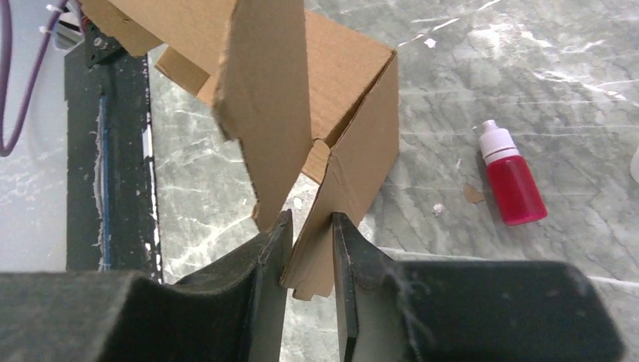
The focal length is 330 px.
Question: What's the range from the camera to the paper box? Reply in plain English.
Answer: The paper box has a depth from the camera of 9.5 centimeters.

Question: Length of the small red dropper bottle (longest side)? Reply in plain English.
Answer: The span of the small red dropper bottle along its longest direction is 5.9 centimeters.

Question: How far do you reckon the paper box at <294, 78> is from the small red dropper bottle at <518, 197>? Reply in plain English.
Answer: A string stretched from the paper box at <294, 78> to the small red dropper bottle at <518, 197> would measure 13.5 centimeters.

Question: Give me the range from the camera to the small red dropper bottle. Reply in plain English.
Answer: The picture puts the small red dropper bottle at a depth of 16.6 centimeters.

